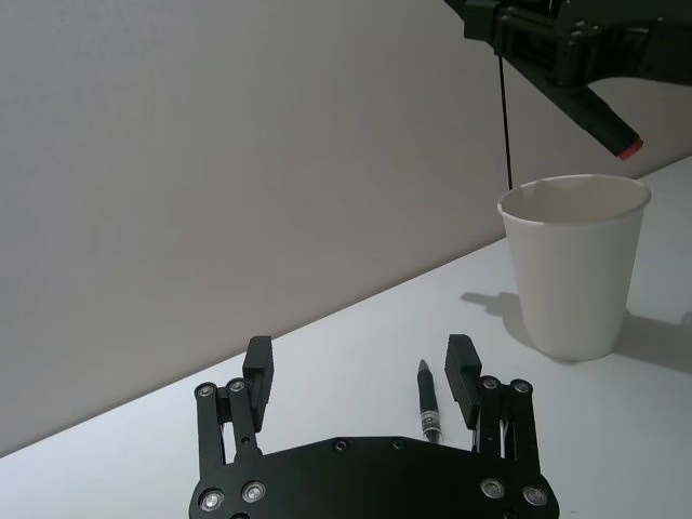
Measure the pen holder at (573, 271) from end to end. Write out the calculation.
Real size ≈ 13.4 cm
Edges: (540, 352), (580, 174)
Apparent size = √((580 - 540)² + (352 - 174)²) = 182 px
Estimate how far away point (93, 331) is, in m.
0.35
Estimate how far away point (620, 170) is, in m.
0.54
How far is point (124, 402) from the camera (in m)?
0.39
